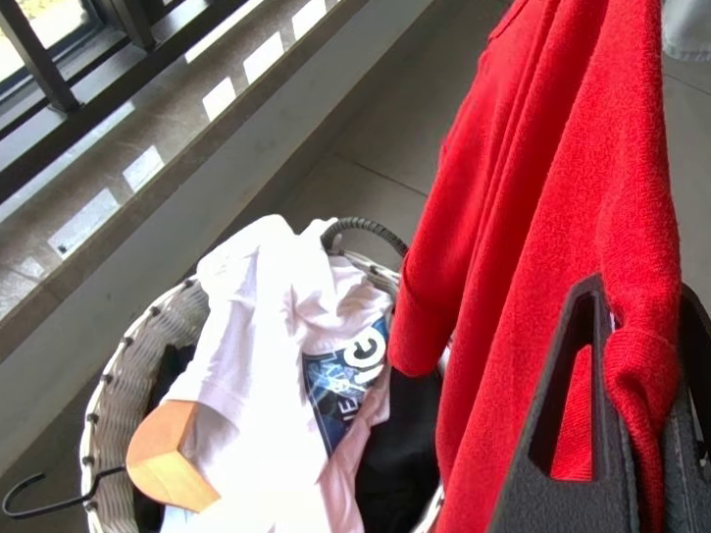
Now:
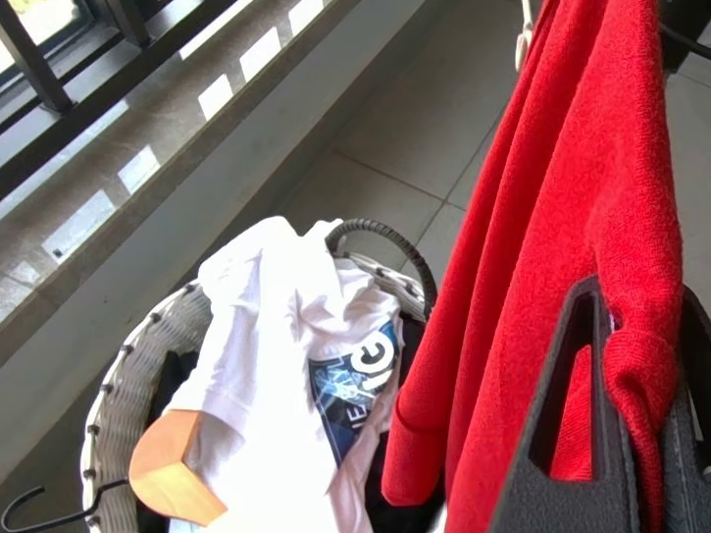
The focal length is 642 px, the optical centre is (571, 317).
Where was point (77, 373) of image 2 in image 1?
[81, 365]
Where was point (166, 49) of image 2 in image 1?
[171, 53]
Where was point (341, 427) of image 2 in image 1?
[333, 419]
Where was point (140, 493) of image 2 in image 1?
[137, 480]
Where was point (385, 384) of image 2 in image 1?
[377, 378]
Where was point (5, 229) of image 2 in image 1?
[12, 225]
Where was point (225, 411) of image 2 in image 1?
[220, 403]
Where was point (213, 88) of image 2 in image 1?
[216, 91]
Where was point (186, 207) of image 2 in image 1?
[189, 206]
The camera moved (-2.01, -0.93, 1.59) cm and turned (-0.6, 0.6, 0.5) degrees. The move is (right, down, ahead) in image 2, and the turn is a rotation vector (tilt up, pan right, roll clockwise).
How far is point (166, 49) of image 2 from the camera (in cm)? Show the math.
Match in image 1: (171, 53)
Lens distortion: small
With the camera's turn undone = (171, 53) rotated by (0.6, -0.6, -0.5) degrees = (157, 47)
Parallax in x = 157 − 166 = -9 px, too small to triangulate
Depth by eye ≈ 82.6 cm
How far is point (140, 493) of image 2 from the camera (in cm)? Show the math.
Match in image 1: (137, 480)
Lens distortion: small
With the camera's turn undone = (137, 480) rotated by (0.6, -0.6, -0.5) degrees = (130, 478)
Parallax in y = 478 − 493 = -15 px
Pixels from centre = 478 − 317 = 161 px
Depth = (focal length × move down − pixels from centre × move ahead) / parallax = (642 × (-0.93) − 161 × 1.59) / (-15) = (-597.06 − 255.99) / (-15) = -853.05 / (-15) = 56.9 cm
